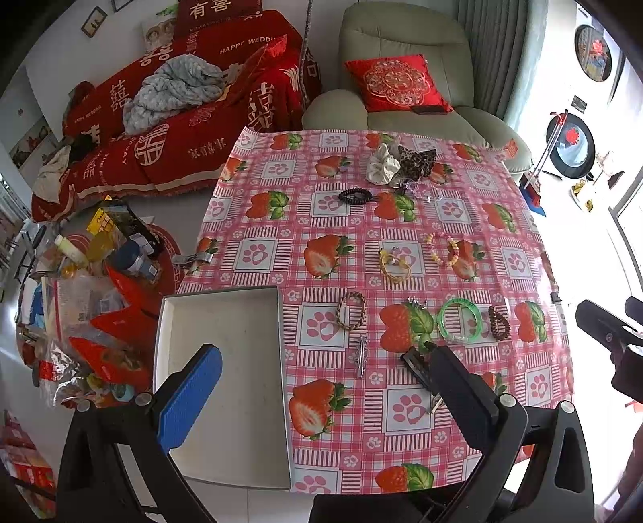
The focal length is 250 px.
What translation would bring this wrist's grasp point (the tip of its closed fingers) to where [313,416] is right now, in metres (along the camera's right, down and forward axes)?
(-0.014, 0.159, 0.171)

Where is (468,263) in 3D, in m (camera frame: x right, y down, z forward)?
(0.261, -0.020, 0.396)

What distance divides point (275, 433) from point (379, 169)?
1.711 ft

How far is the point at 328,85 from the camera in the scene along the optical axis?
4.420 ft

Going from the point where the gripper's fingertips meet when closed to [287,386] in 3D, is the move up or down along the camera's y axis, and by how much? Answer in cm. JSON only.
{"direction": "down", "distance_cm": 12.2}

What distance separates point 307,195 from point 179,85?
1.298 m

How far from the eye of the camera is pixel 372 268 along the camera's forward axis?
403 millimetres

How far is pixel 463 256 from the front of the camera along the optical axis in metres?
0.403

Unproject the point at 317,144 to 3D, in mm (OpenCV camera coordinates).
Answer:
(-18, -344, 589)

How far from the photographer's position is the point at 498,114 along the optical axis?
0.863 m

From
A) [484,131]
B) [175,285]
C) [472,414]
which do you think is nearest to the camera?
[472,414]

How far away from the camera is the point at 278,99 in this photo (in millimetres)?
842

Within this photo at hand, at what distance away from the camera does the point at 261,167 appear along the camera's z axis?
0.556 metres

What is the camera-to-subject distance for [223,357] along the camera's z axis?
1.115 feet

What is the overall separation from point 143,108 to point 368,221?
1.559 meters

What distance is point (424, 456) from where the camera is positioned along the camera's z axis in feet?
0.848

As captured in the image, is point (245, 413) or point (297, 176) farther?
point (297, 176)

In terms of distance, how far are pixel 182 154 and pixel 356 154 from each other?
1017mm

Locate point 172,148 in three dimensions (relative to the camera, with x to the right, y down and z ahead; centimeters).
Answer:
(-80.7, -67.0, 101.0)

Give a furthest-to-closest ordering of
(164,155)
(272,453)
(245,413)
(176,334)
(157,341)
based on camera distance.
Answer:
(164,155) > (176,334) > (157,341) > (245,413) > (272,453)

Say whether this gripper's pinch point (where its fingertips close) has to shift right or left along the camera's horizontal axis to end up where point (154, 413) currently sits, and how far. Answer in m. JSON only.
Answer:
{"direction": "left", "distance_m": 0.056}

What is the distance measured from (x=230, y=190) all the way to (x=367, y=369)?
47.3cm

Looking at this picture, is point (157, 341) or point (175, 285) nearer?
point (157, 341)

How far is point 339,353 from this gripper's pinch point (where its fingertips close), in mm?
226

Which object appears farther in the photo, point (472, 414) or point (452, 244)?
point (452, 244)

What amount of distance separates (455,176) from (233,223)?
52.3 centimetres

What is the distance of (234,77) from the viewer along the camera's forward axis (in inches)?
43.66
